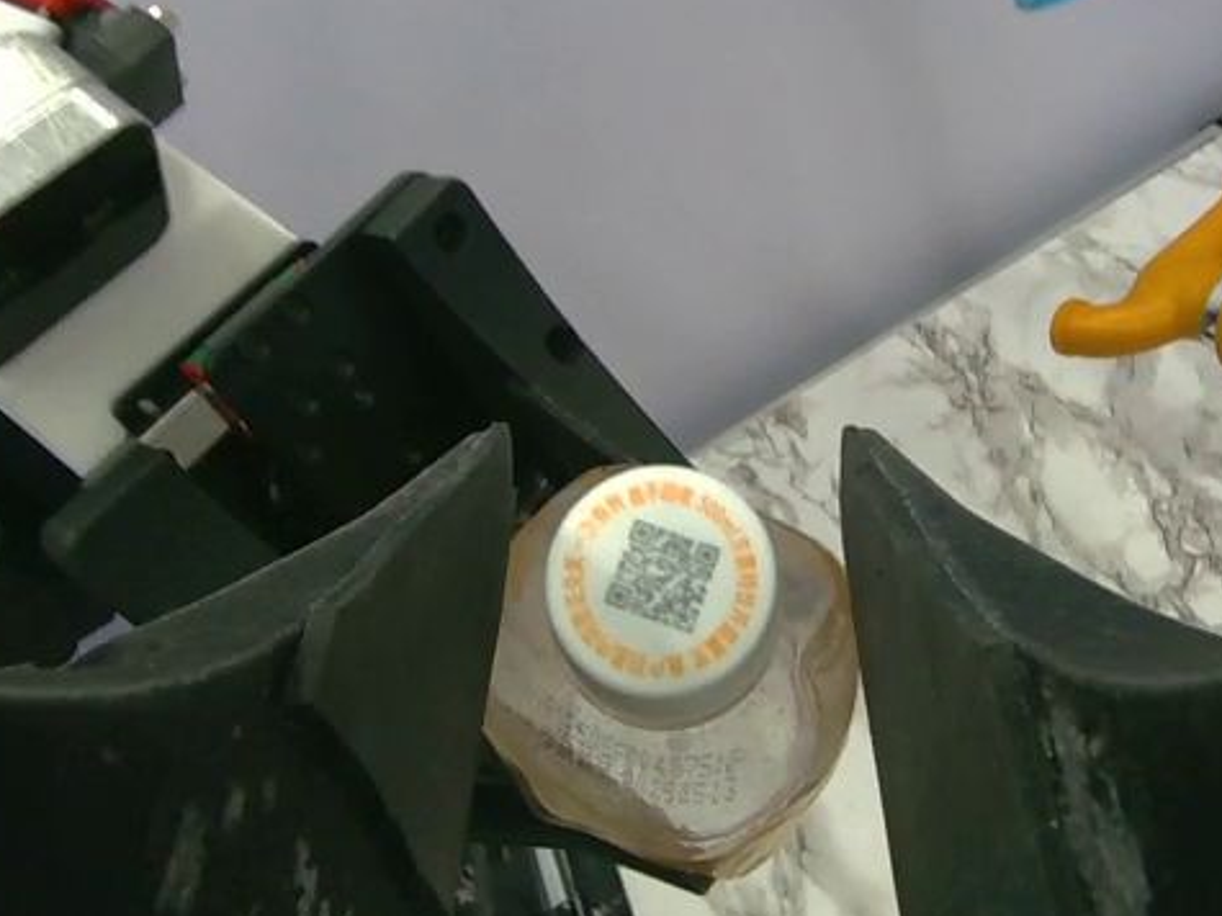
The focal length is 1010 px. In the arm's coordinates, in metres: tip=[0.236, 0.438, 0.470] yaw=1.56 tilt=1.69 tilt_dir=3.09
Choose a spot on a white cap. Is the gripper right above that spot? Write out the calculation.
White cap: at (662, 585)
Where the gripper would land: below the picture
Gap right in the picture: about 0.003 m
Gap up in the picture: about -0.028 m (as if seen from straight overhead; perspective puts the point's pixel above the landing spot)
Picture right, in the arm's axes = (cos(yaw), sin(yaw)) = (cos(1.56), sin(1.56)) = (0.011, 1.000)
Picture up, in the arm's axes = (-sin(yaw), cos(yaw)) = (-1.000, 0.011)
Move = gap right * picture right + gap up * picture up = 0.003 * (0.011, 1.000) + (-0.028) * (-1.000, 0.011) = (0.028, 0.003) m
Goal = tip + move = (0.236, 0.438) + (0.028, 0.003) = (0.264, 0.441) m
Length of the move = sqrt(0.028^2 + 0.003^2) = 0.028 m
Lined up (within 0.02 m)? 0.028 >= 0.02, so no
